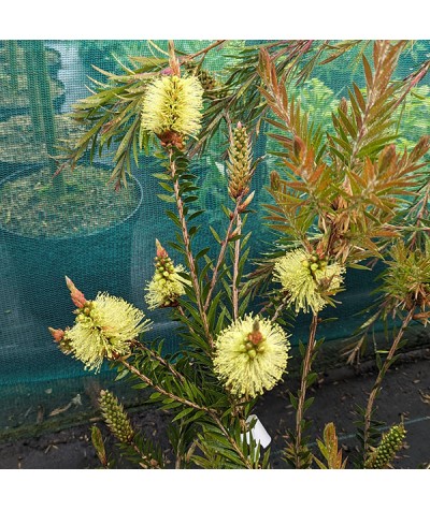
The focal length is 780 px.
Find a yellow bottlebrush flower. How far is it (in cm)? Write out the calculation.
Location: (102, 331)
Edge pixels: (62, 350), (142, 311)
Apparent size = √((142 - 62)² + (350 - 311)²) = 89 px
Real size ≈ 6.4 cm
Depth = focal length · real size / apparent size = 780 · 6.4 / 89 = 56.1 cm
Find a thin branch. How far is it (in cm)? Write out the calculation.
Location: (189, 247)
Edge pixels: (168, 150), (211, 348)
Apparent size = √((211 - 168)² + (348 - 150)²) = 203 px
Real size ≈ 15.8 cm
Depth = focal length · real size / apparent size = 780 · 15.8 / 203 = 60.7 cm
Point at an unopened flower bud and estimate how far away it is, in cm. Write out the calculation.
Location: (75, 294)
Edge pixels: (66, 276), (83, 306)
Apparent size = √((83 - 66)² + (306 - 276)²) = 34 px
Real size ≈ 2.4 cm
Depth = focal length · real size / apparent size = 780 · 2.4 / 34 = 55.1 cm
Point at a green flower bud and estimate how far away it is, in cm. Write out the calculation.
Location: (115, 417)
Edge pixels: (102, 390), (128, 441)
Apparent size = √((128 - 102)² + (441 - 390)²) = 57 px
Real size ≈ 5.4 cm
Depth = focal length · real size / apparent size = 780 · 5.4 / 57 = 73.9 cm
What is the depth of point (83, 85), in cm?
90.0
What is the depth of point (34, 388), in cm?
108.2
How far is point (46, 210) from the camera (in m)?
0.97
